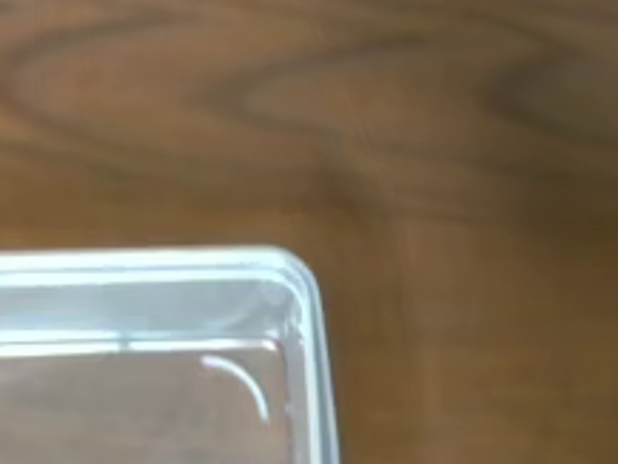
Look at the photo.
Question: What depth would a depth sensor at the camera report for the spot at pixel column 477, row 402? Reply in plain English.
Answer: Estimated at 15.8 in.

Question: the depth at the spot at pixel column 158, row 385? Reply in plain English.
Answer: The spot at pixel column 158, row 385 sits about 15.8 in away.

Question: From where this photo was taken, how far away is the spot at pixel column 98, row 12? Reply in plain English.
Answer: I'd say 18.2 in.

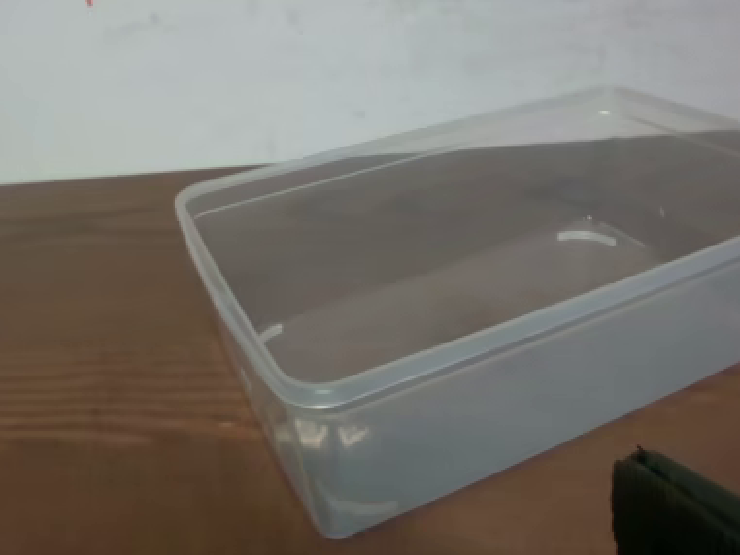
Question: What depth would a depth sensor at the camera report for the spot at pixel column 109, row 278? Reply in plain English.
Answer: Estimated at 17.9 in.

Question: the depth at the spot at pixel column 39, row 154? Reply in plain English.
Answer: The spot at pixel column 39, row 154 sits about 23.3 in away.

Question: From where this photo was taken, how far away is the spot at pixel column 496, row 165? Reply in plain English.
Answer: I'd say 17.0 in.

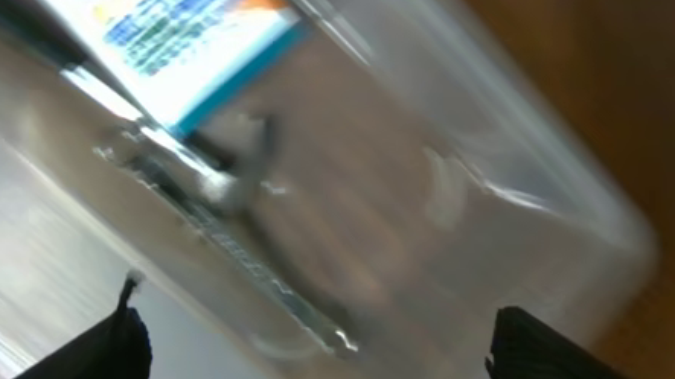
Question: What depth would a depth sensor at the camera report for the spot at pixel column 477, row 85? Reply in plain English.
Answer: Estimated at 10.7 in.

Question: the depth at the spot at pixel column 124, row 192? Reply in plain English.
Answer: The spot at pixel column 124, row 192 sits about 10.1 in away.

Question: From where this photo was taken, how far away is the spot at pixel column 425, row 61? Reply in plain English.
Answer: I'd say 10.5 in.

